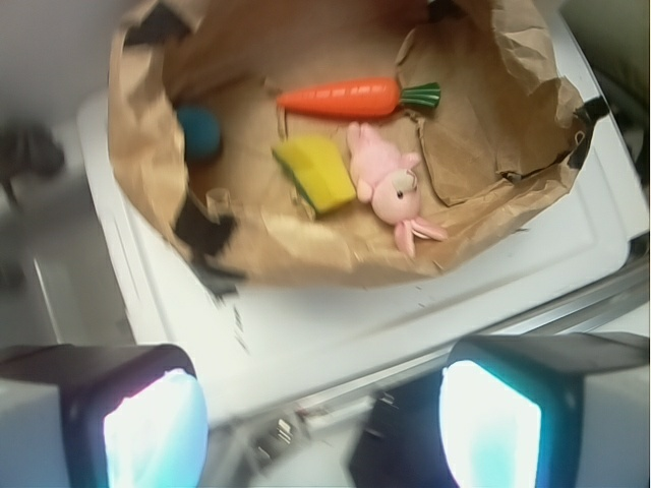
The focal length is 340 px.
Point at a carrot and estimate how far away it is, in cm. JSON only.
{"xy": [352, 97], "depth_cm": 25.2}
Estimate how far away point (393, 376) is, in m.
0.255
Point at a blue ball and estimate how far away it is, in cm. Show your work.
Position in the image: (199, 130)
Opposite edges: (195, 106), (207, 157)
Span in the image = √((207 − 195)² + (157 − 106)²) = 52 px
True span ≈ 3.8 cm
Depth = focal length × true span ÷ span in the image = 340 × 3.8 ÷ 52 = 24.8 cm
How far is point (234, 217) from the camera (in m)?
0.148
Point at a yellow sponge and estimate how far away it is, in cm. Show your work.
Position in the image: (314, 175)
Opposite edges: (295, 136), (342, 204)
Span in the image = √((342 − 295)² + (204 − 136)²) = 83 px
True span ≈ 5.8 cm
Depth = focal length × true span ÷ span in the image = 340 × 5.8 ÷ 83 = 23.8 cm
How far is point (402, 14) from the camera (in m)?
0.264
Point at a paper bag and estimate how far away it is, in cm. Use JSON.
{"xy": [138, 132], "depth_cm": 17.3}
